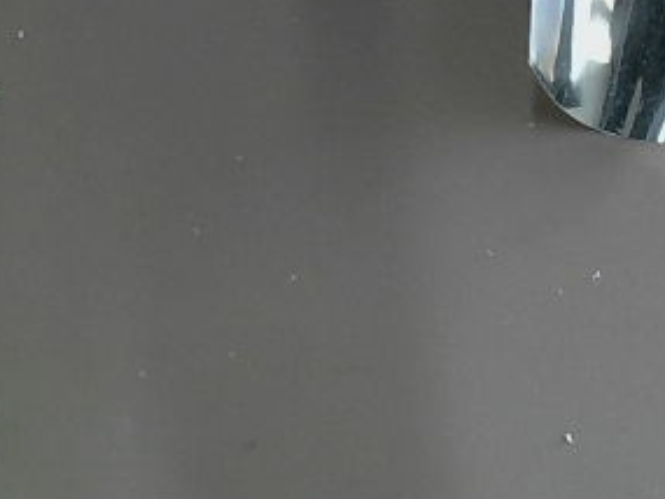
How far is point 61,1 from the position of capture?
1.237ft

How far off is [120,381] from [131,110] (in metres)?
0.091

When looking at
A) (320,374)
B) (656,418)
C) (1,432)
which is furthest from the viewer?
(1,432)

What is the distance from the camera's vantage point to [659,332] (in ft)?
1.122

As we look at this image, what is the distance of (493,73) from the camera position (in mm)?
349

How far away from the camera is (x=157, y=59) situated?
37.1 centimetres

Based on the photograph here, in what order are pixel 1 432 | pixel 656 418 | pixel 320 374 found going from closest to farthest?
pixel 656 418, pixel 320 374, pixel 1 432

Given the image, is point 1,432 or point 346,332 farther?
point 1,432

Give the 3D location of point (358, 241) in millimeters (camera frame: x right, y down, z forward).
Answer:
(9, -3, 361)

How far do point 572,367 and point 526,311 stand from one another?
0.079 ft

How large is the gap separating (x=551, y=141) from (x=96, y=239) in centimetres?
15.6

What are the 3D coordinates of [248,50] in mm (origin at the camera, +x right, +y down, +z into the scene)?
(-27, -66, 365)

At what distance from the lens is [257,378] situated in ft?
1.214

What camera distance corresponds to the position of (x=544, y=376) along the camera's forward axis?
1.149 ft

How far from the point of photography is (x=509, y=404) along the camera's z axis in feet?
1.158

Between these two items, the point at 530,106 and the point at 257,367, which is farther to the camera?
the point at 257,367

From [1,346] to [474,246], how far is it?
165 mm

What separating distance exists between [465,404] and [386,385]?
0.089 feet

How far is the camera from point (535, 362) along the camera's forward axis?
0.351m

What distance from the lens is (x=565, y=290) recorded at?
1.140ft

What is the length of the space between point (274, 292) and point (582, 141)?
0.374ft

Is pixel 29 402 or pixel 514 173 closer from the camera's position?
pixel 514 173

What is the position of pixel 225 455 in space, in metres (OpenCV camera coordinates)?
(-0.035, 0.069, 0.374)
